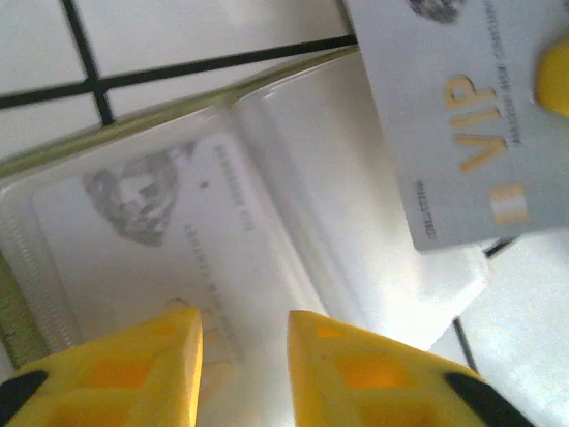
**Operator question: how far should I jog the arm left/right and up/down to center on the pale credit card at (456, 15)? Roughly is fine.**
6 cm to the right, 6 cm up

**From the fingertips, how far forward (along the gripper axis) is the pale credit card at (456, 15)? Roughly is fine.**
5 cm

